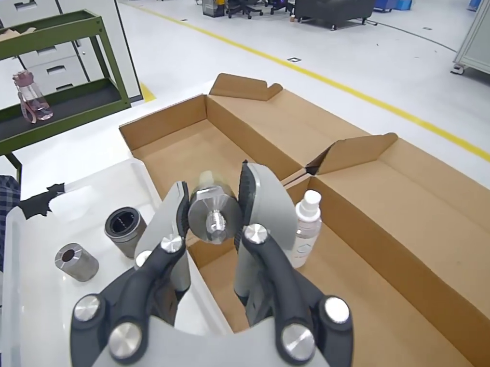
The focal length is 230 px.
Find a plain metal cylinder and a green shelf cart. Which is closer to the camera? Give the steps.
Plain metal cylinder: at (75, 262), depth ≈ 30.3 cm
Green shelf cart: at (73, 103), depth ≈ 109.2 cm
Depths: 30.3 < 109.2
Answer: plain metal cylinder
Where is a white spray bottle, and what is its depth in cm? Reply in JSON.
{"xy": [305, 231], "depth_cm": 24.7}
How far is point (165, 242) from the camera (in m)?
0.087
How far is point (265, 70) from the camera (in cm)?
222.7
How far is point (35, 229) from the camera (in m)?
0.340
